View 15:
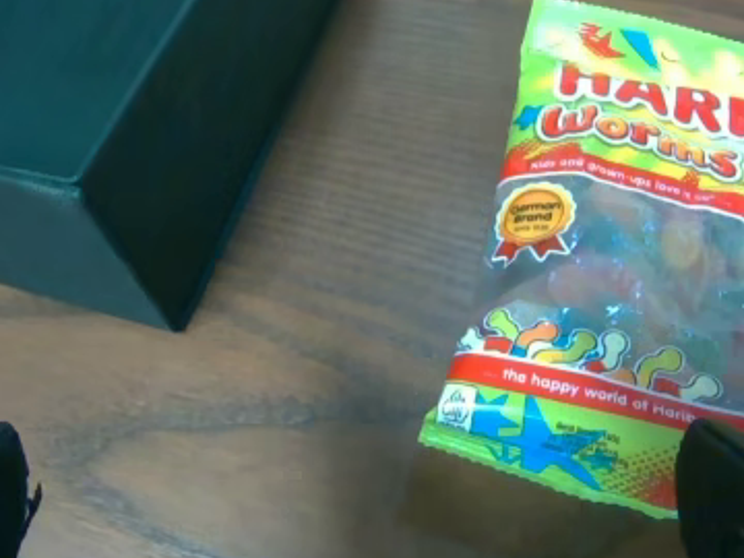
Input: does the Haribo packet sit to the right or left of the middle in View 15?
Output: Right.
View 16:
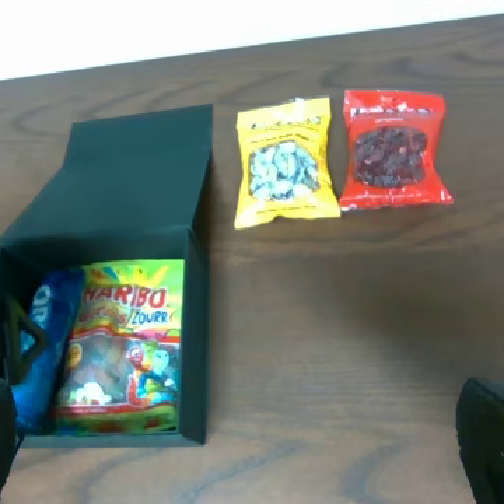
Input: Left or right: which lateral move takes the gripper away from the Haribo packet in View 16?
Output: Right.
